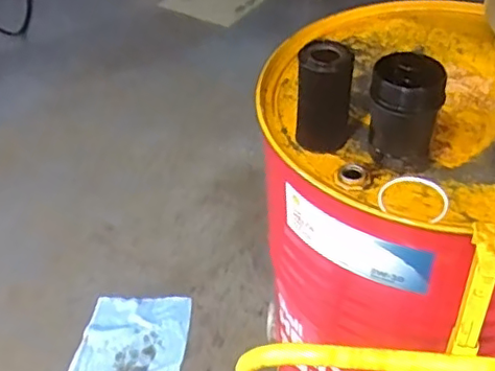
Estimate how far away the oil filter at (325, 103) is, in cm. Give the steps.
Edges: (326, 39), (323, 153)
Actual size ≈ 14.9 cm
Size in pixels = √((326 - 323)² + (153 - 39)²) = 114 px
Focal length ≈ 630 px
Depth = focal length × actual size / size in pixels = 630 × 14.9 / 114 = 82.3 cm
